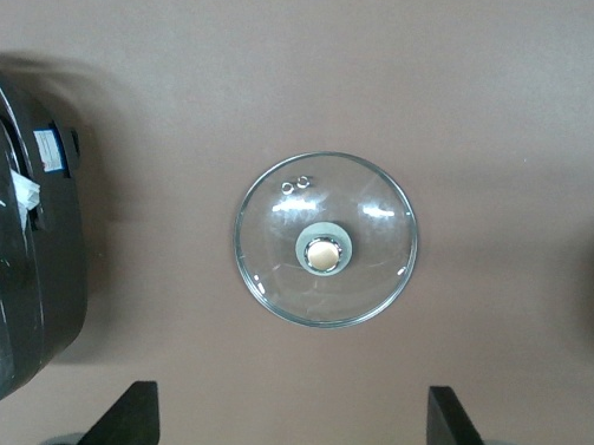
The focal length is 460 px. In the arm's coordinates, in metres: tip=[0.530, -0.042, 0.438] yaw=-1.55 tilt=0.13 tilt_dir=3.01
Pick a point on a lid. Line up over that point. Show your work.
Lid: at (325, 227)
Where the gripper would land: (320, 213)
Gap right in the image ~ 0.006 m
Gap up in the image ~ -0.013 m
Image right, in the arm's axes = (cos(yaw), sin(yaw)) = (cos(-1.55), sin(-1.55)) = (0.021, -1.000)
Image up, in the arm's axes = (-sin(yaw), cos(yaw)) = (1.000, 0.021)
Move = gap right * image right + gap up * image up = 0.006 * (0.021, -1.000) + (-0.013) * (1.000, 0.021) = (-0.013, -0.006) m
Goal = tip + move = (0.530, -0.042) + (-0.013, -0.006) = (0.517, -0.048) m
Distance to move = sqrt((-0.013)**2 + (-0.006)**2) = 0.014 m
Lined up to begin with (within 0.02 m)? 0.014 < 0.02, so yes
